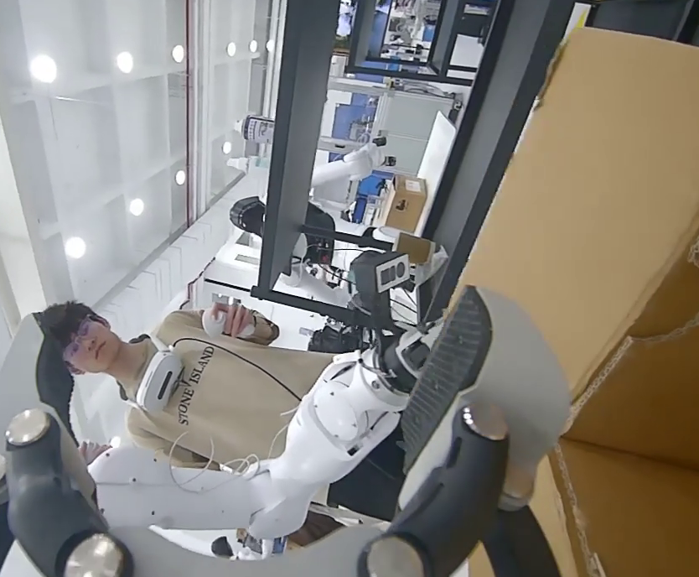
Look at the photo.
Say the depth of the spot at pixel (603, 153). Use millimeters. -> 236 mm.
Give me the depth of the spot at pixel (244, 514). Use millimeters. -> 600 mm from the camera.
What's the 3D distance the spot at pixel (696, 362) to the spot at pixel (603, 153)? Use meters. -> About 0.12 m.
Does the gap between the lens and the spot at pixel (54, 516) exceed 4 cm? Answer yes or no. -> yes
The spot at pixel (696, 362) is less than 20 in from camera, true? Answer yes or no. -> yes
